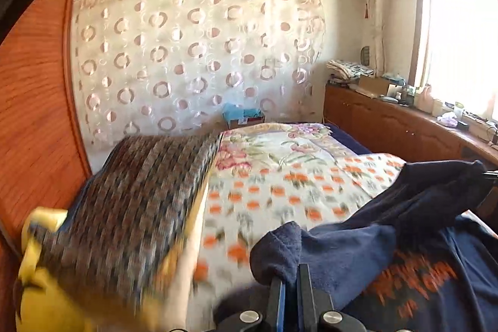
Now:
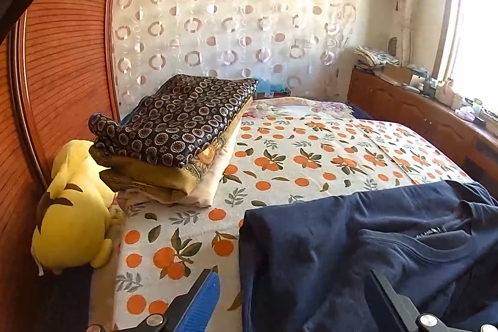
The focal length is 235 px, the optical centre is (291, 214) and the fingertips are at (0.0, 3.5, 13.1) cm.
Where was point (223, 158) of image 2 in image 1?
[188, 258]
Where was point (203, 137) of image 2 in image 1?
[155, 254]
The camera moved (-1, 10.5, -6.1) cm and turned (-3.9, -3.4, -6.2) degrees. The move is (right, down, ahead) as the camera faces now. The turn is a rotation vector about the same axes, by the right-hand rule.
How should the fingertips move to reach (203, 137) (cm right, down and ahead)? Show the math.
Match in image 1: (155, 254)
Lens distortion: too large to triangulate
Estimated depth ~ 25.5 cm
Right of the camera ~ -10.5 cm
Down from the camera ~ -9.2 cm
From the fingertips = (right, down, depth) - fingertips = (-10.5, -9.2, 25.5) - (0.0, 3.5, 13.1) = (-10.5, -12.7, 12.4) cm
Between the fingers? no
